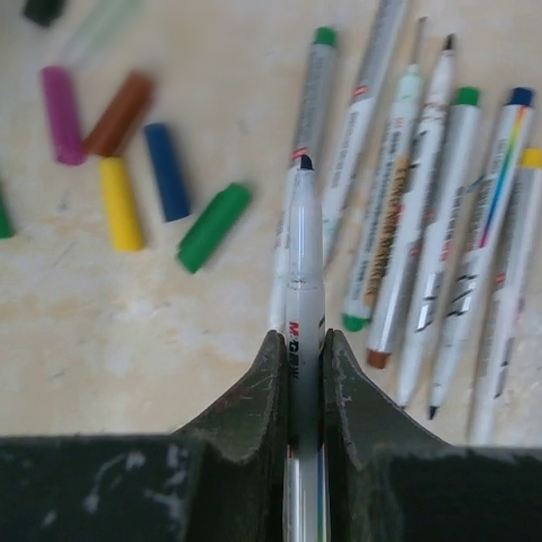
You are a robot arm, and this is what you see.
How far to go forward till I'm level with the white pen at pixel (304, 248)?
13 millimetres
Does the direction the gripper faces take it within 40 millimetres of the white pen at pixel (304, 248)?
yes
